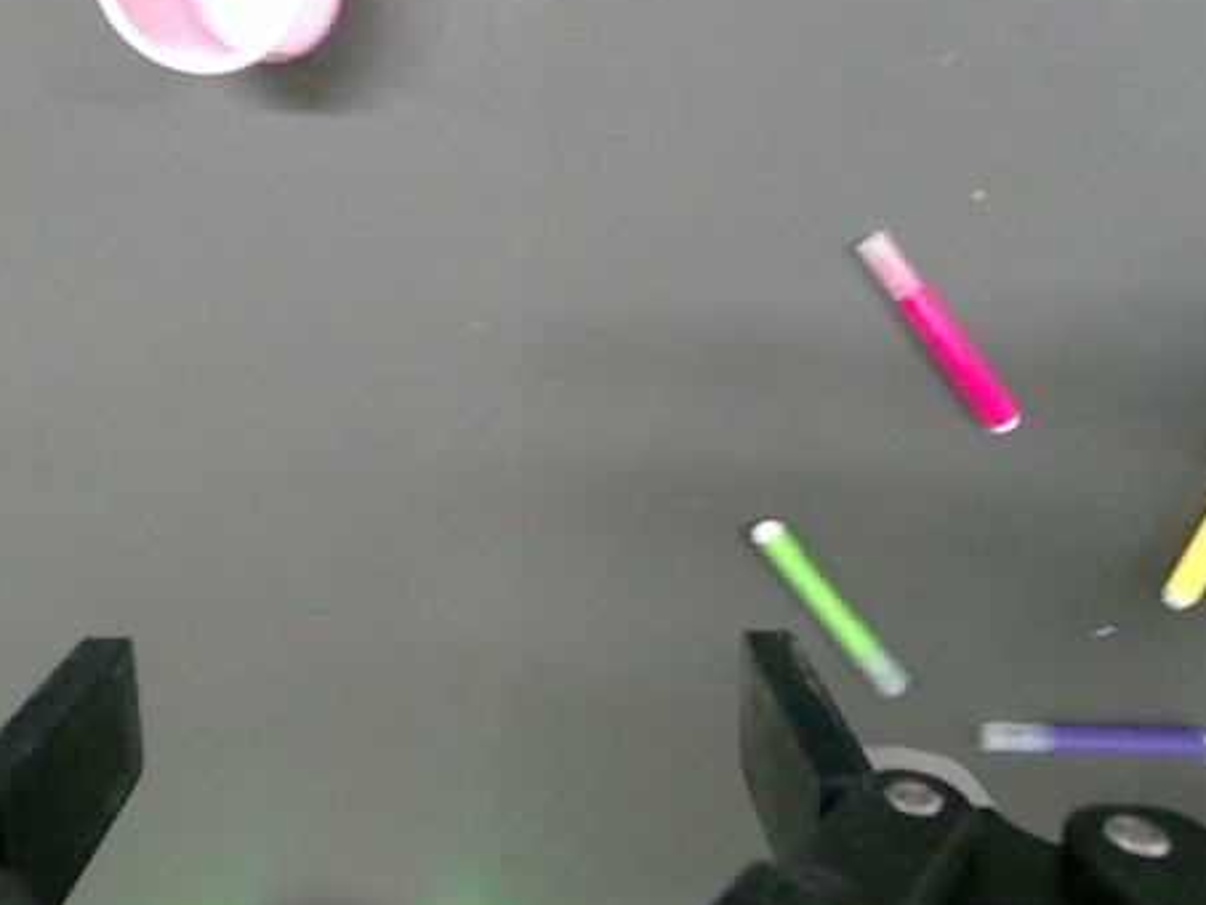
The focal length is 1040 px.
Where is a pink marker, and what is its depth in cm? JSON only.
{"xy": [989, 400], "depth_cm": 55.2}
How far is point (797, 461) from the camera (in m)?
0.576
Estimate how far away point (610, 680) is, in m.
0.616
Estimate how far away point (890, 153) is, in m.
0.533
